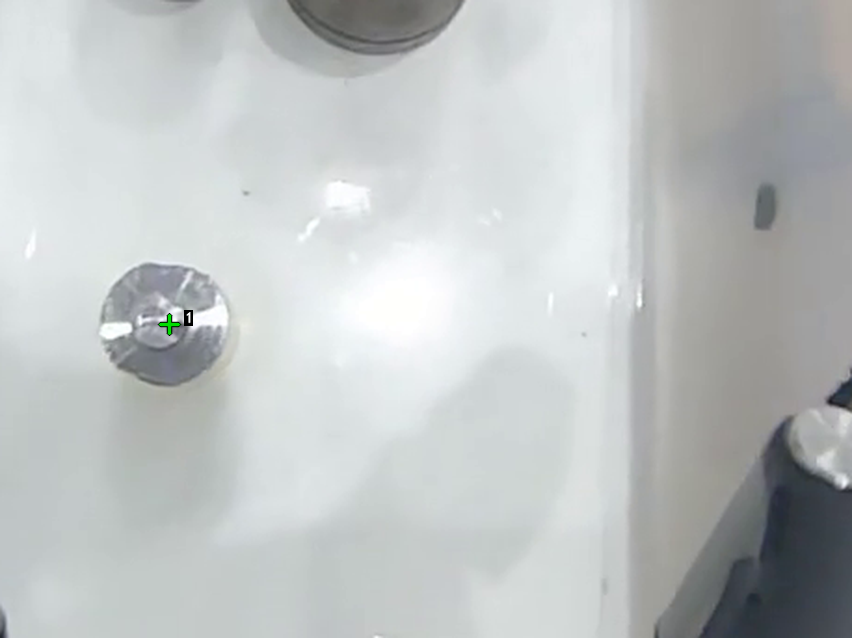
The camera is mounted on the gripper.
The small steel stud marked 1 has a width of 1 inch.
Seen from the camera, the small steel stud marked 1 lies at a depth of 7 inches.
